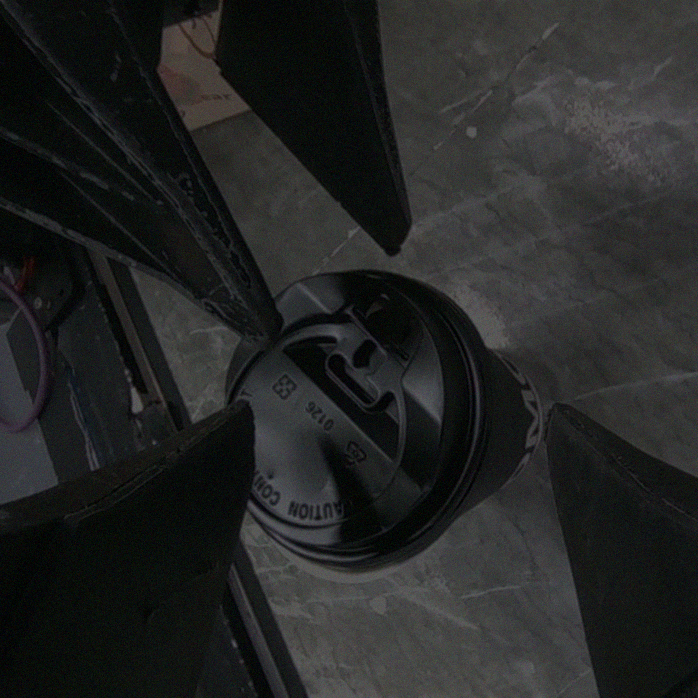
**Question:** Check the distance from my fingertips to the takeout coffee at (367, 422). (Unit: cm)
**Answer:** 1.4

